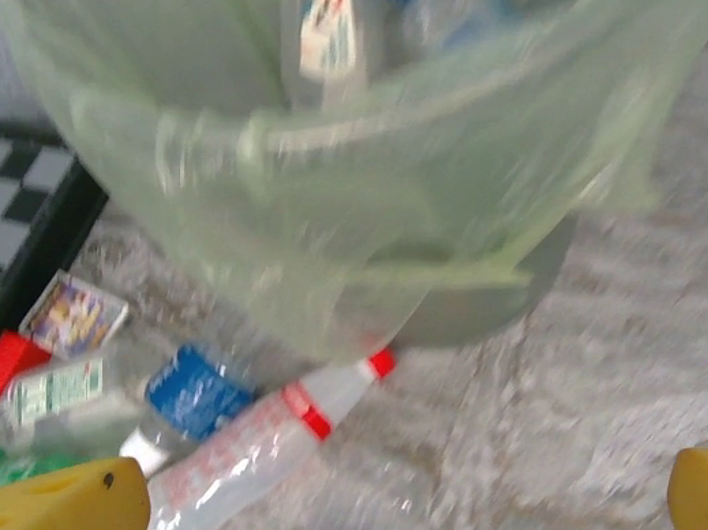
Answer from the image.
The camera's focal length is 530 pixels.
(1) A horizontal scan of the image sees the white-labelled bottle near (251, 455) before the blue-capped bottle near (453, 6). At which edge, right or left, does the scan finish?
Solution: right
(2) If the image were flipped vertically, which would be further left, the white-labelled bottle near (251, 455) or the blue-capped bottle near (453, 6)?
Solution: the white-labelled bottle
